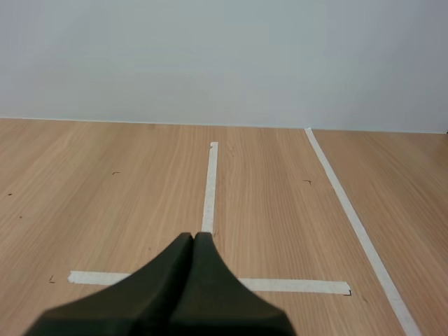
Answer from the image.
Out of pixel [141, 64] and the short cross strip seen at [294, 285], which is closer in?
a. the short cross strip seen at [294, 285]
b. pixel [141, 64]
a. the short cross strip seen at [294, 285]
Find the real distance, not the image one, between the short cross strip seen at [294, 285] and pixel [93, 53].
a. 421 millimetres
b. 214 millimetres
a. 421 millimetres
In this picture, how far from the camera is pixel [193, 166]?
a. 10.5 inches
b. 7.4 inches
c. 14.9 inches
c. 14.9 inches
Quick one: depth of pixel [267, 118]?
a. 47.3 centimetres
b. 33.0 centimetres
a. 47.3 centimetres
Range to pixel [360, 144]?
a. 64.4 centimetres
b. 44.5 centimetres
b. 44.5 centimetres
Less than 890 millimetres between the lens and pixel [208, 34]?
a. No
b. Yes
b. Yes
